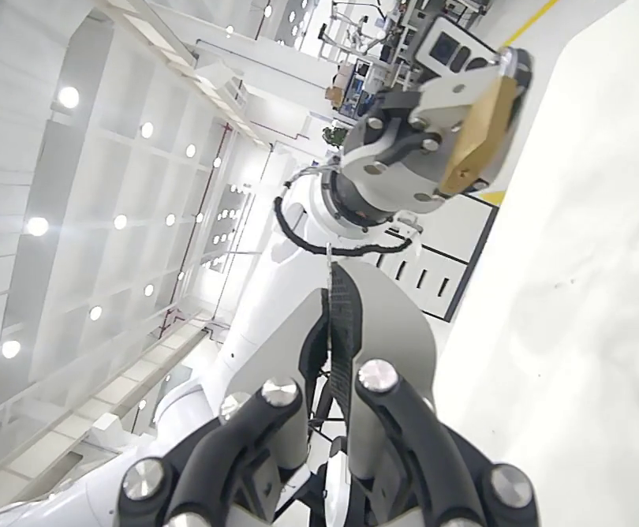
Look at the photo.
Depth-wise, of the padlock at (482, 126) and the spot at (106, 30), the nearer is the padlock at (482, 126).
The vector from the padlock at (482, 126) to the spot at (106, 30) has a length of 4.5 m.
Seen from the camera, the spot at (566, 447) lies at a depth of 0.3 m.
The scene depth at the spot at (348, 232) is 0.3 m.
The picture puts the spot at (212, 9) at a depth of 4.7 m.
Measured in 3D, the distance from the spot at (212, 9) to the spot at (33, 450) is 5.7 m.
The 3D distance between the spot at (560, 148) and the spot at (119, 325) comes to 5.8 m.
